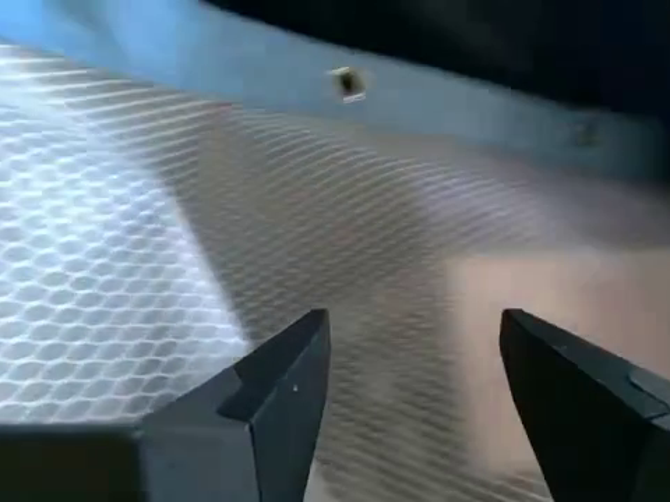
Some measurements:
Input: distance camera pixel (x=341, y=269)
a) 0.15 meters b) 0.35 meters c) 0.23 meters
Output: a
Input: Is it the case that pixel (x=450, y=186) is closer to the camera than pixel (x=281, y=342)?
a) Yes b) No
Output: b
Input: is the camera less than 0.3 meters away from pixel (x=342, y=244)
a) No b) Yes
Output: b
